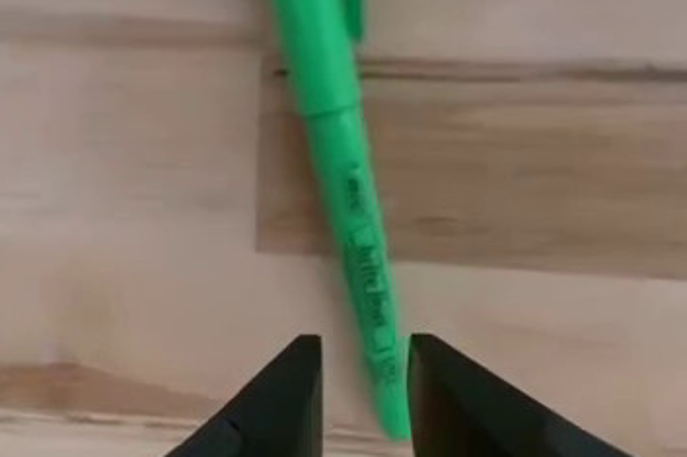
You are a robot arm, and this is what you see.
[INFO] wrist image vertical delta from the tool axis to the green pen: up by 56 millimeters
[INFO] the green pen offset from gripper (L/R): left by 10 millimeters
[INFO] the green pen along-axis offset from the jaw tips: 15 millimeters
